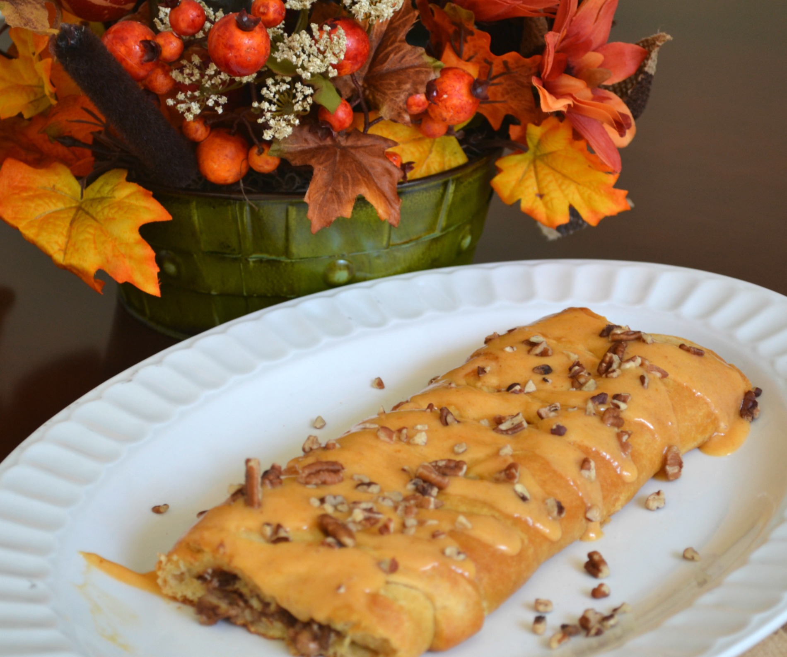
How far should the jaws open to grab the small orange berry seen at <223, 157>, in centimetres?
It measures about 2.5 cm.
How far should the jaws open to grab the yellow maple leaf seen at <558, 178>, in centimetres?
It measures about 6.9 cm.
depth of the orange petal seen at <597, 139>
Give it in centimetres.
I'd say 59.8 cm.
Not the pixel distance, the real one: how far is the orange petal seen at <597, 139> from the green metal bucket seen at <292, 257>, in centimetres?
Close to 15.9 cm.
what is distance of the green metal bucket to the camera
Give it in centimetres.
Maybe 62.2 cm.
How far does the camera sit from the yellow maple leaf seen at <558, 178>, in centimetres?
That's 63.4 cm.
